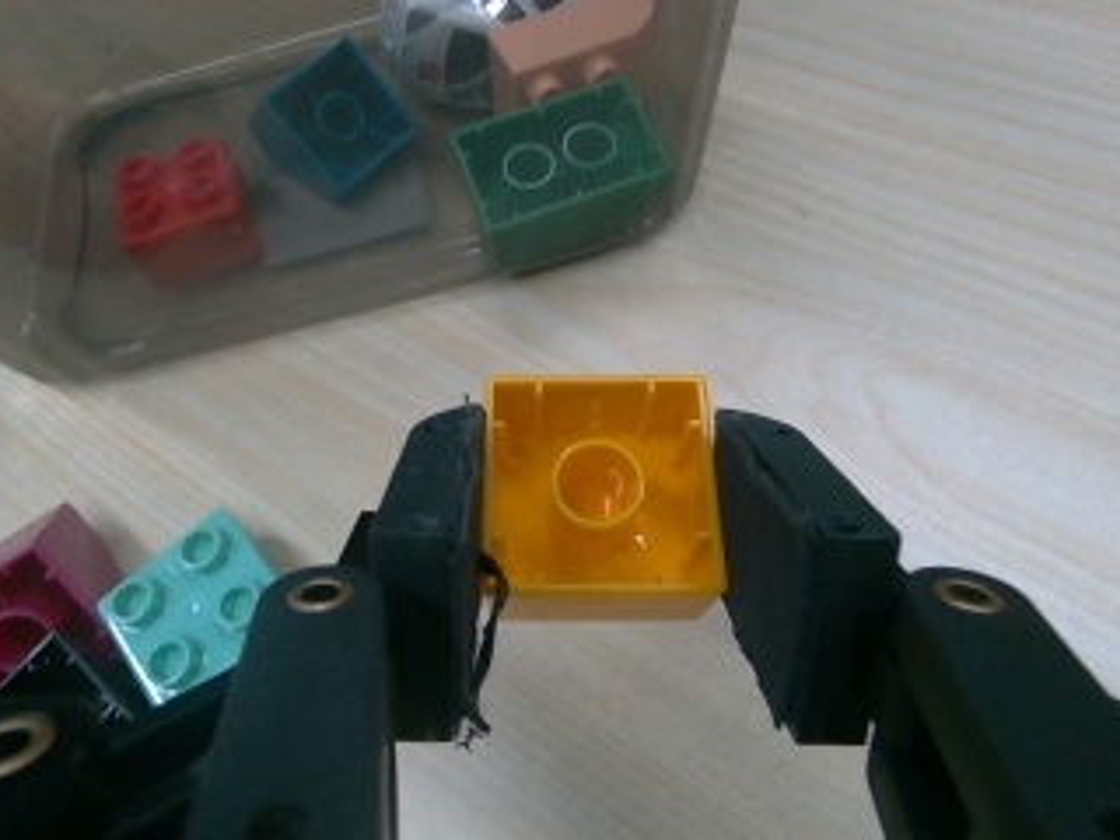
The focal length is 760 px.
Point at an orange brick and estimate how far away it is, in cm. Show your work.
Location: (603, 495)
Opposite edges: (603, 376), (603, 614)
Span in pixels = 614 - 376 = 238 px
Physical span ≈ 3.3 cm
Depth = focal length * physical span / span in pixels = 760 * 3.3 / 238 = 10.5 cm
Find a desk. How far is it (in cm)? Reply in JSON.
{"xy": [1020, 264], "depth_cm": 19.3}
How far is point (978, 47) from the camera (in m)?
0.233
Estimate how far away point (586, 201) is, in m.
0.187
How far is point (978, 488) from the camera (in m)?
0.166
